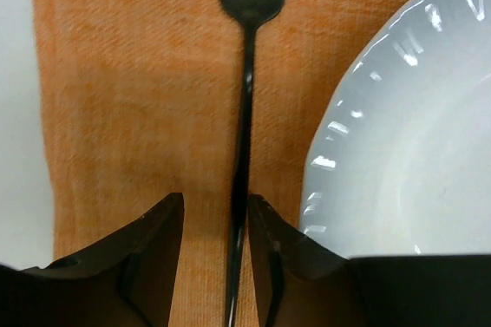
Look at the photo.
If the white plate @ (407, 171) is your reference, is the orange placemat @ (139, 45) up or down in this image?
up
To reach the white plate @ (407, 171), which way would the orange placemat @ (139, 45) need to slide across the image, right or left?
right
